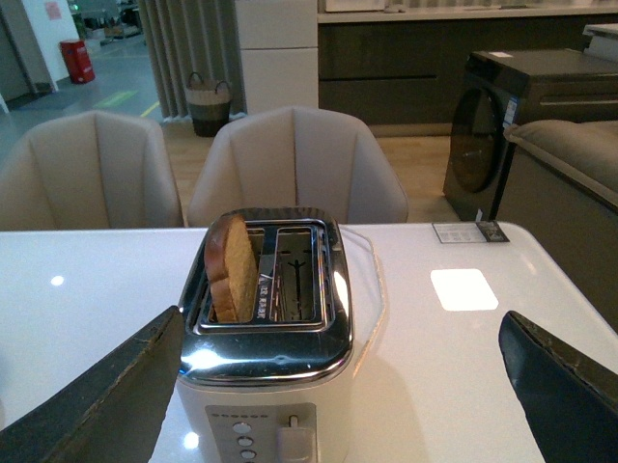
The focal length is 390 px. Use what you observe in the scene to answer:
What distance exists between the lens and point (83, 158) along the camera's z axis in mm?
955

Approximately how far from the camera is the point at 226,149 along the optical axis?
0.880 meters

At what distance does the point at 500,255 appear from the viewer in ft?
2.311

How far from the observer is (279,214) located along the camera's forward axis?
1.487 feet

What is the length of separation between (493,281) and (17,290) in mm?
806

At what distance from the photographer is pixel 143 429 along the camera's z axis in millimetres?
80

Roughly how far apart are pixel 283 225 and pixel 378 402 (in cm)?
24.1

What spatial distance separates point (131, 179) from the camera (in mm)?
956

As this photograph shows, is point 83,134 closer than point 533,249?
No

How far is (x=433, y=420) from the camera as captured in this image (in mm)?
441

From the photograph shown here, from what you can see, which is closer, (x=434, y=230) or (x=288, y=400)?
(x=288, y=400)

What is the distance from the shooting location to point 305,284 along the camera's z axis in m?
0.459

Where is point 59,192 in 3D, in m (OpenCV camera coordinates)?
(-0.636, -0.111, 0.970)

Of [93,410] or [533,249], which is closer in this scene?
[93,410]

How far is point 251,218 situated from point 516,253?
0.526 m

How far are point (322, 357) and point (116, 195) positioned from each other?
89.1cm

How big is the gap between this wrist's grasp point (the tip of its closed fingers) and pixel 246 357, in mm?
199

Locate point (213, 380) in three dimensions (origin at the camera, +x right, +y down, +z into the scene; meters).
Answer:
(-0.068, 0.103, 0.272)

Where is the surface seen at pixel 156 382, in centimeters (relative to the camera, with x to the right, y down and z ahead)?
(-3.4, 3.2, 8.4)

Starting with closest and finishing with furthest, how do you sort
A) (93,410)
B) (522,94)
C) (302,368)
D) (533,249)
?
(93,410) → (302,368) → (533,249) → (522,94)

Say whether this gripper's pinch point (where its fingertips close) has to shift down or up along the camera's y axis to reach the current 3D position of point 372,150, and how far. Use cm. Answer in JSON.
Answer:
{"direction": "up", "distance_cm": 21.9}

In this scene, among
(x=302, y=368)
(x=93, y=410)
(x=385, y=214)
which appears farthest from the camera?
(x=385, y=214)

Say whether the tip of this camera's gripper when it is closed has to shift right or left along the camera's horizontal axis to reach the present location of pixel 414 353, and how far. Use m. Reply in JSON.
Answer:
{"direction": "right", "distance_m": 0.135}

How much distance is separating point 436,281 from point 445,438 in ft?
0.900

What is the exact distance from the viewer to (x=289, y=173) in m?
0.932

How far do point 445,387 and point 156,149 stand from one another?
31.37 inches

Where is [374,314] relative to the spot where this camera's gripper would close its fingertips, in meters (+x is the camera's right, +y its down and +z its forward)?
(0.089, 0.096, 0.478)
